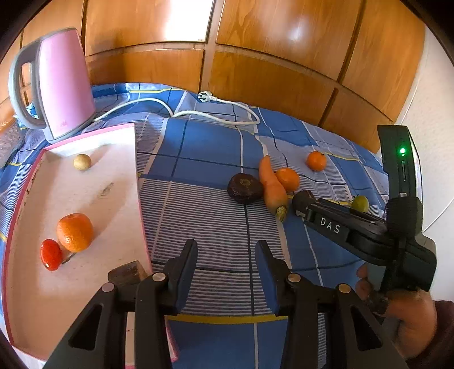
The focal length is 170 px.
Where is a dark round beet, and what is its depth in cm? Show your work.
Pixel: (245, 188)
Opposite edges: (230, 179), (258, 198)
Span in the image = √((258 − 230)² + (198 − 179)²) = 34 px
Actual span ≈ 4.0 cm
Depth = focal length × actual span / span in the image = 170 × 4.0 / 34 = 20.0 cm
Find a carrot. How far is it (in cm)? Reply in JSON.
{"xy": [275, 194], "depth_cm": 20.1}
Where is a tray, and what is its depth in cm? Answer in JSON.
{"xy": [95, 194], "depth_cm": 17.0}
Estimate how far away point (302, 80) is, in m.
0.377
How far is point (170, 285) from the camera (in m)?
0.076
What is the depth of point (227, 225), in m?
0.186
